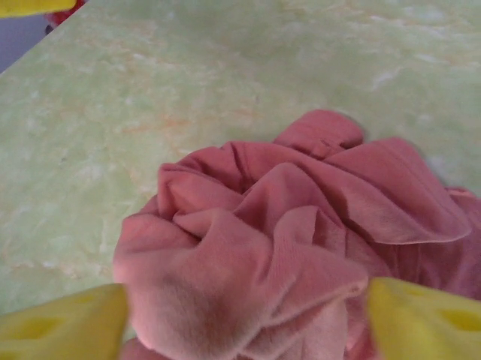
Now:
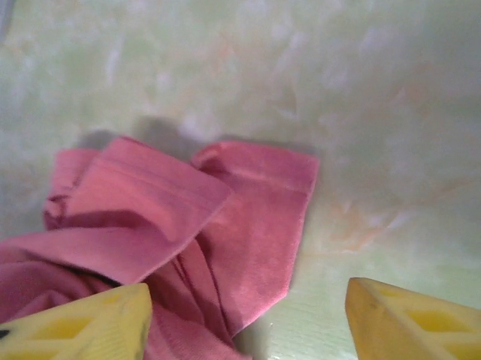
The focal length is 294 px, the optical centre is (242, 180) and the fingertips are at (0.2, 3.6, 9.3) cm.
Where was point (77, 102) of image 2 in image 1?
[333, 83]
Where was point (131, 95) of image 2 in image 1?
[389, 110]
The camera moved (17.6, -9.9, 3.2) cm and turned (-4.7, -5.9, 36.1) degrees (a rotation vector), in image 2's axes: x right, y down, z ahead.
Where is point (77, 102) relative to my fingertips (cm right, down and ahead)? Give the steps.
In image 1: (333, 83)
Lens distortion: small
Corrected for the turn = (333, 83) rotated by (4.7, 5.9, -36.1) degrees = (281, 7)
Disparity in x = 281 - 77 = 204 px
Pixels from centre = 281 - 242 = 39 px
Depth = (focal length * move right - pixels from centre * move ahead) / disparity = (294 * 17.6 - 39 * 3.2) / 204 = (5174.4 - 124.8) / 204 = 5049.6 / 204 = 24.8 cm
Right of the camera: about -14.2 cm
Down from the camera: about -6.7 cm
Offset = (right, down, depth) - fingertips = (-14.2, -6.7, 24.8) - (0.2, 3.6, 9.3) = (-14.4, -10.3, 15.5) cm
If I closed now, would that point be between the fingertips? no
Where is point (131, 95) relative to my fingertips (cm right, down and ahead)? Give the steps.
In image 1: (389, 110)
Lens distortion: small
Corrected for the turn = (389, 110) rotated by (4.7, 5.9, -36.1) degrees = (348, -9)
Disparity in x = 348 - 131 = 217 px
Pixels from centre = 348 - 242 = 106 px
Depth = (focal length * move right - pixels from centre * move ahead) / disparity = (294 * 17.6 - 106 * 3.2) / 217 = (5174.4 - 339.2) / 217 = 4835.2 / 217 = 22.3 cm
Right of the camera = (x - centre x) * depth / focal length = (131 - 242) * 22.3 / 294 = -8.4 cm
Down from the camera = (y - centre y) * depth / focal length = (95 - 180) * 22.3 / 294 = -6.4 cm
Offset = (right, down, depth) - fingertips = (-8.4, -6.4, 22.3) - (0.2, 3.6, 9.3) = (-8.6, -10.0, 13.0) cm
If I closed now, would that point be between the fingertips? no
